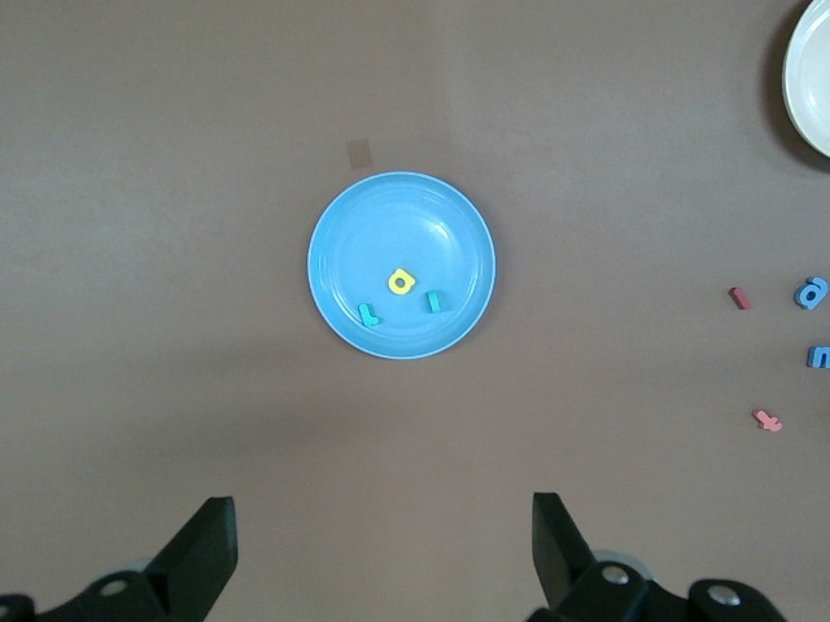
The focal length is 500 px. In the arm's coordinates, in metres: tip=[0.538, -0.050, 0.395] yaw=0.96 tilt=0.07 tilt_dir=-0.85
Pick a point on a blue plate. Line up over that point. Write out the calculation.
Blue plate: pixel (398, 220)
Spot straight below the gripper: (415, 316)
Error right in the image ≈ -0.017 m
Error up in the image ≈ 0.104 m
Image right, in the arm's axes = (cos(yaw), sin(yaw)) = (cos(0.96), sin(0.96)) = (0.574, 0.819)
Image up, in the arm's axes = (-sin(yaw), cos(yaw)) = (-0.819, 0.574)
Move = error right × image right + error up × image up = -0.017 × (0.574, 0.819) + 0.104 × (-0.819, 0.574) = (-0.095, 0.046) m
Target = tip + move = (0.538, -0.050) + (-0.095, 0.046) = (0.443, -0.004) m
Distance to move = √((-0.095)² + 0.046²) = 0.106 m
Lined up before moving (within 0.02 m)? 0.106 ≥ 0.02, so no
